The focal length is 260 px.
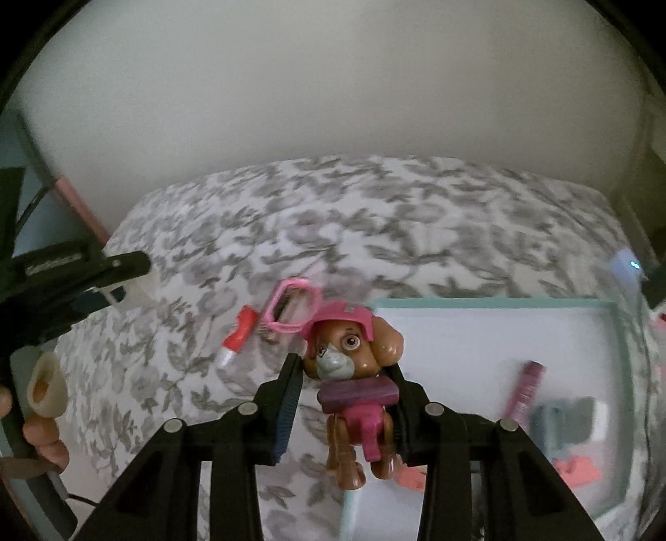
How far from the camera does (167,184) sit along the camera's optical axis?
62.9cm

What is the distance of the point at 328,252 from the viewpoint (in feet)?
1.018

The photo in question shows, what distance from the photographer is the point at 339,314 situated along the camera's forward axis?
0.343 feet

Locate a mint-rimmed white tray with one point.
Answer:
(616, 374)

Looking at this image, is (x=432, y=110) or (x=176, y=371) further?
(x=432, y=110)

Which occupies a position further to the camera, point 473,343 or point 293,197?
point 293,197

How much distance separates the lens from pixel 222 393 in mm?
243

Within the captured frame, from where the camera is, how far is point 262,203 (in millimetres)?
407

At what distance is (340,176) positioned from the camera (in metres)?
0.399

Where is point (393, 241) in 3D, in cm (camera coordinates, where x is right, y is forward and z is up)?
(6.6, 29.5, 6.1)

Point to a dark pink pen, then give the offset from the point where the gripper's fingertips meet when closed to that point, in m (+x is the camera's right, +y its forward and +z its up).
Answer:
[525,387], offset (0.164, 0.041, -0.046)

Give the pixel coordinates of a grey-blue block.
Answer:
(562, 420)

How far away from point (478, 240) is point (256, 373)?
11.59 inches

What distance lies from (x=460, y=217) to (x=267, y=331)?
0.274 meters

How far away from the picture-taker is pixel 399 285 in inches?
10.55

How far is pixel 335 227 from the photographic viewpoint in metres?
0.331

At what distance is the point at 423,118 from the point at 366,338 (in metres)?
0.443

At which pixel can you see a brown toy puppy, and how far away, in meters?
[355,374], 0.096 meters

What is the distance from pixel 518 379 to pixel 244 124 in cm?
63.7

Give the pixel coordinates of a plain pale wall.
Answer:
[333,82]

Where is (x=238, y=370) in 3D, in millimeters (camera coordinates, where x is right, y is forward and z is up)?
(-108, 255, -84)

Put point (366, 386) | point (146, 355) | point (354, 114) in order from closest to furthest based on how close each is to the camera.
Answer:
point (366, 386) < point (146, 355) < point (354, 114)

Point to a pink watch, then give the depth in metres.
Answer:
(291, 307), 0.272 metres
